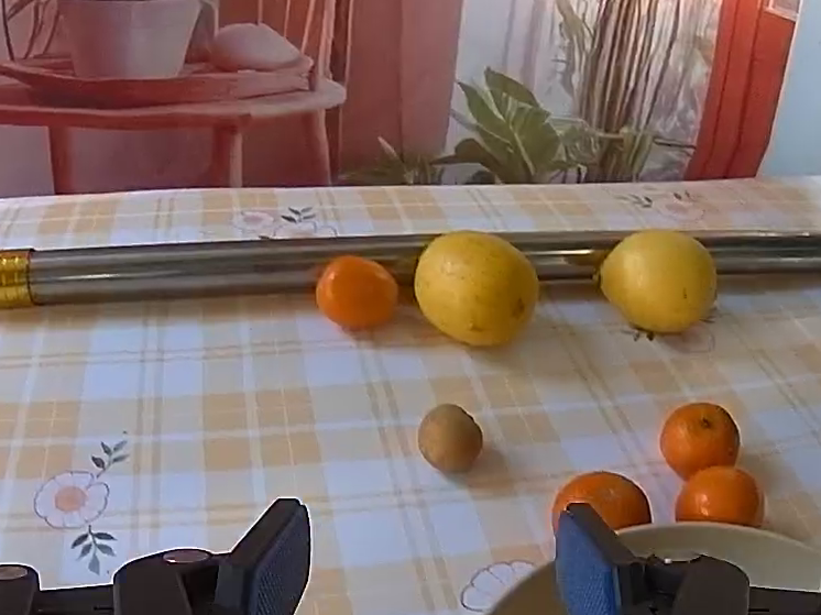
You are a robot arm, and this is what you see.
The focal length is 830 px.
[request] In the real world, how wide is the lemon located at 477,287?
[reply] 2.3 in or so.
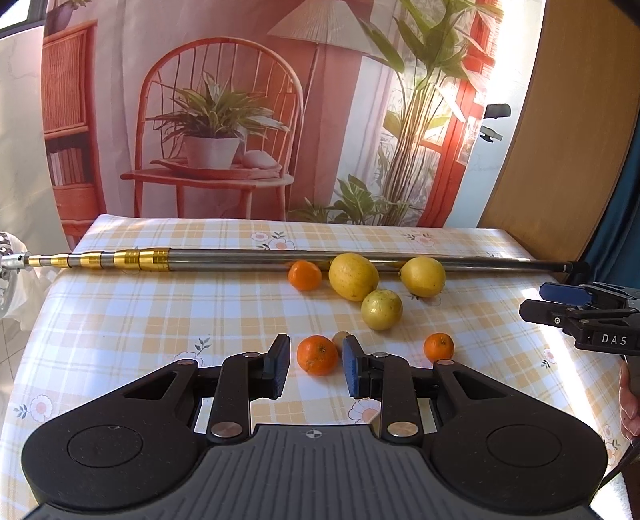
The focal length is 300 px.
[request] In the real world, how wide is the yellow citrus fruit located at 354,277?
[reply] 2.2 in or so.
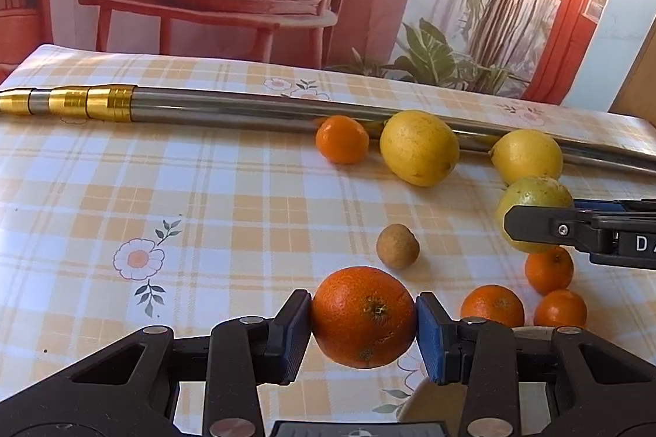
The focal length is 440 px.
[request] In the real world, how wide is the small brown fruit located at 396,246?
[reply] 1.0 in or so.
